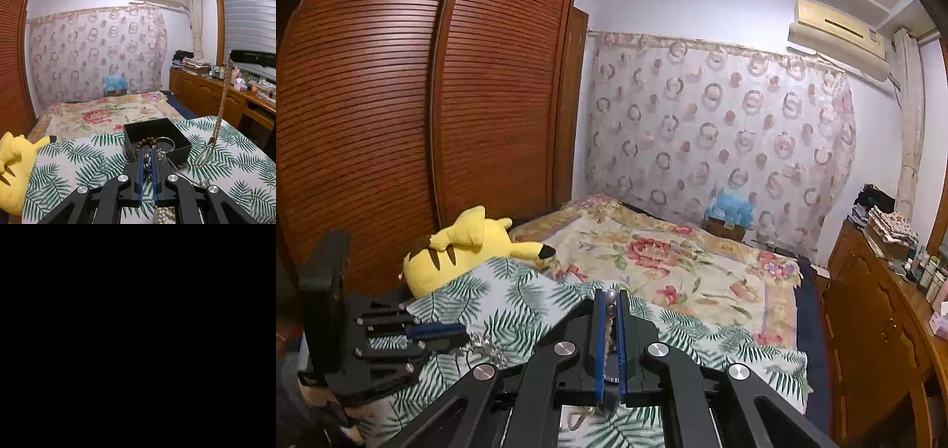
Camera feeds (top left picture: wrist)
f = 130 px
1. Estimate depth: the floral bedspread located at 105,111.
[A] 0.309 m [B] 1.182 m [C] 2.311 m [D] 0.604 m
B
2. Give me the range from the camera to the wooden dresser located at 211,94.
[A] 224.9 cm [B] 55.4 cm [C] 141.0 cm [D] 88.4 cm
C
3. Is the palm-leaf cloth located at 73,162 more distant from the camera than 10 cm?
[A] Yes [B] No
A
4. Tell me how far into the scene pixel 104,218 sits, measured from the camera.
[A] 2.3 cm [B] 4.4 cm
B
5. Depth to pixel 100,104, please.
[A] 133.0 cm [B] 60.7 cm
A
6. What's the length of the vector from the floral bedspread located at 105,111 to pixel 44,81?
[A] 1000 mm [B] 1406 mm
B
